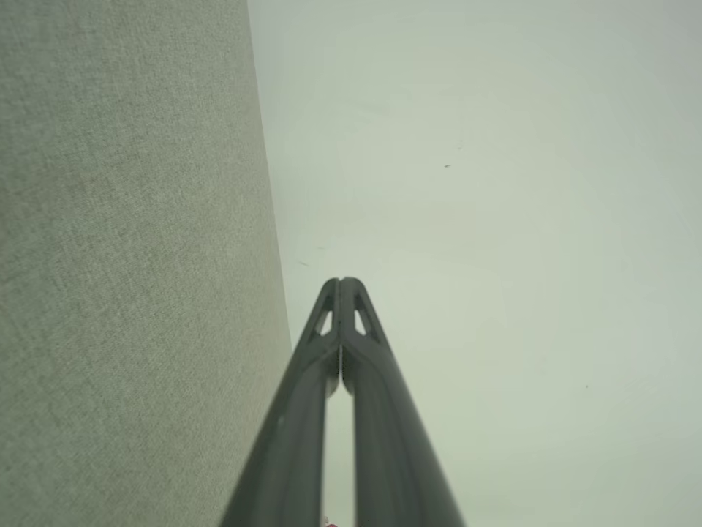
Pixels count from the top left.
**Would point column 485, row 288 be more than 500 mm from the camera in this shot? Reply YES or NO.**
YES

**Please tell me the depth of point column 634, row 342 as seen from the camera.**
Around 647 mm

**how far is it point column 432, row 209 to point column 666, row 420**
Around 656 mm

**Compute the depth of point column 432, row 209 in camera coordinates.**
Around 622 mm

